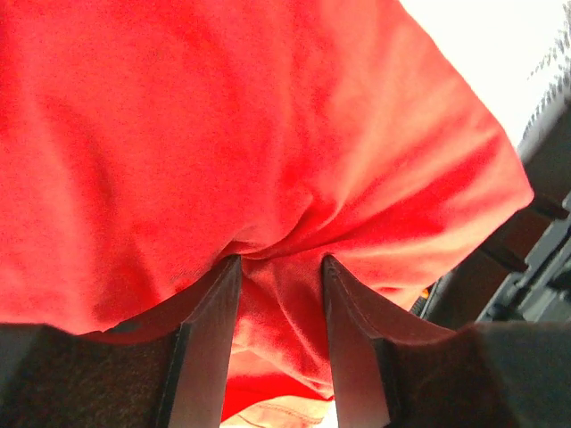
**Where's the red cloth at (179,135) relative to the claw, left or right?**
left

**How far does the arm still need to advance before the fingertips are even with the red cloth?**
2.6 cm

